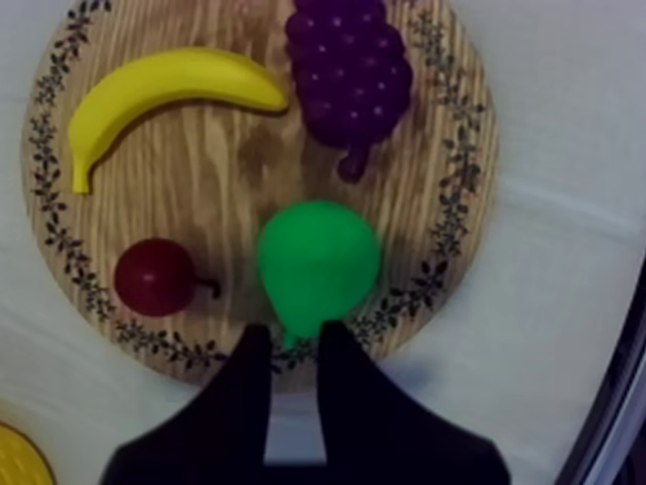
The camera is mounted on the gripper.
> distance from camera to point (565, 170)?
roughly 310 mm
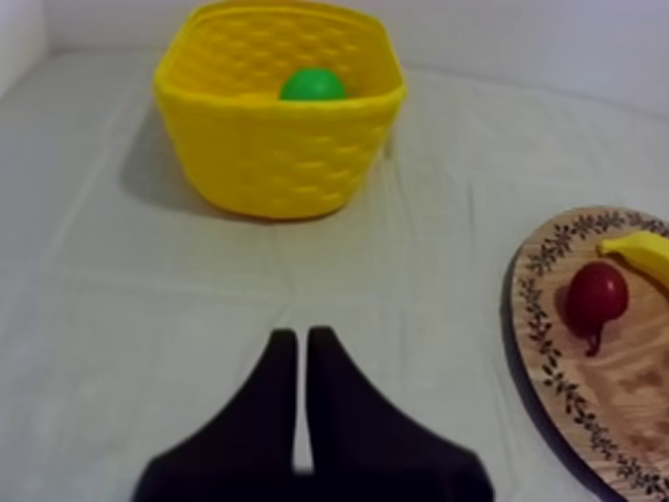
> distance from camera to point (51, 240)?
roughly 391 mm
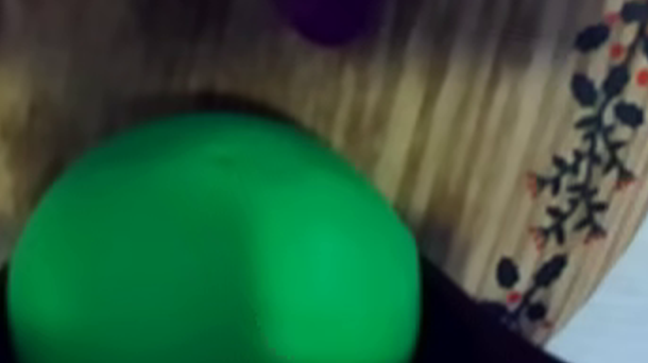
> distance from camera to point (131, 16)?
roughly 133 mm
